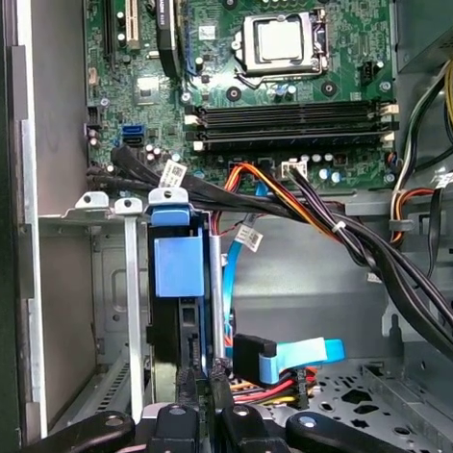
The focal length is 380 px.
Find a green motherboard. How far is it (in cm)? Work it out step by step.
Pixel: (131, 90)
Endpoints: (88, 95), (393, 95)
Apparent span = 393 - 88 = 305 px
Physical span: about 24.4 cm
Depth = focal length * physical span / apparent span = 380 * 24.4 / 305 = 30.4 cm
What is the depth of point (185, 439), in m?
0.097
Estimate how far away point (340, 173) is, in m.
0.299
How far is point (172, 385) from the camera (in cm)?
17.1
